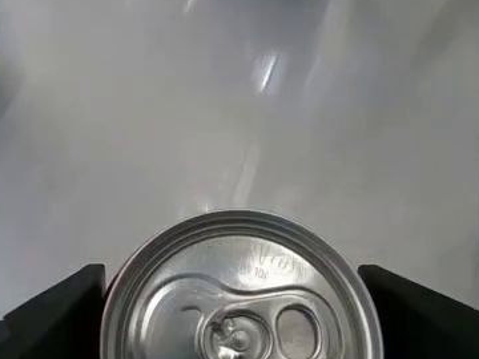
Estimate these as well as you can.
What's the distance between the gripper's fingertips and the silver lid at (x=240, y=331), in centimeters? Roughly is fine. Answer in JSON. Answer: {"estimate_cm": 2}
